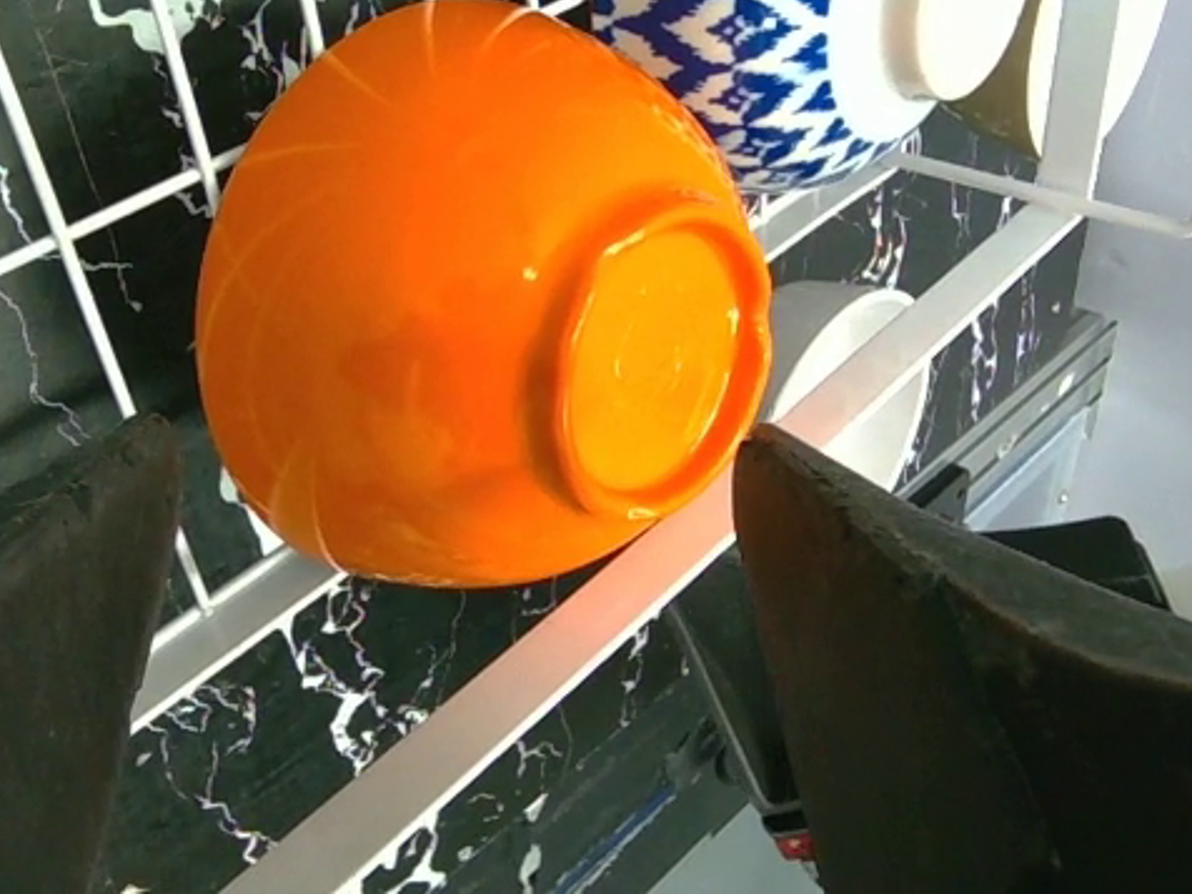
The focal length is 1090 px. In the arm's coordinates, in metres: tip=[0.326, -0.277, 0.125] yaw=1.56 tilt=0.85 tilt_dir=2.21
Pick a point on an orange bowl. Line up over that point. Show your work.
Orange bowl: pixel (484, 304)
Where the gripper would land: (357, 378)
Gap right in the picture ≈ 0.016 m
Gap up in the picture ≈ 0.011 m
Picture right, in the arm's axes = (cos(yaw), sin(yaw)) = (cos(1.56), sin(1.56)) = (0.011, 1.000)
Picture up, in the arm's axes = (-sin(yaw), cos(yaw)) = (-1.000, 0.011)
Move = gap right × picture right + gap up × picture up = 0.016 × (0.011, 1.000) + 0.011 × (-1.000, 0.011) = (-0.011, 0.016) m
Target = tip + move = (0.326, -0.277) + (-0.011, 0.016) = (0.315, -0.261) m
Distance to move = √((-0.011)² + 0.016²) = 0.019 m
Lined up before moving (within 0.02 m)? 0.019 < 0.02, so yes
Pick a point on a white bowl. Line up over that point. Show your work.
White bowl: pixel (830, 316)
Where the gripper would land: (357, 378)
Gap right in the picture ≈ 0.203 m
Gap up in the picture ≈ -0.060 m (measured parallel to the ground, though from here the point appears above the landing spot)
Picture right, in the arm's axes = (cos(yaw), sin(yaw)) = (cos(1.56), sin(1.56)) = (0.011, 1.000)
Picture up, in the arm's axes = (-sin(yaw), cos(yaw)) = (-1.000, 0.011)
Move = gap right × picture right + gap up × picture up = 0.203 × (0.011, 1.000) + (-0.060) × (-1.000, 0.011) = (0.062, 0.202) m
Target = tip + move = (0.326, -0.277) + (0.062, 0.202) = (0.388, -0.075) m
Distance to move = √(0.062² + 0.202²) = 0.211 m
Lined up before moving (within 0.02 m)? 0.211 ≥ 0.02, so no
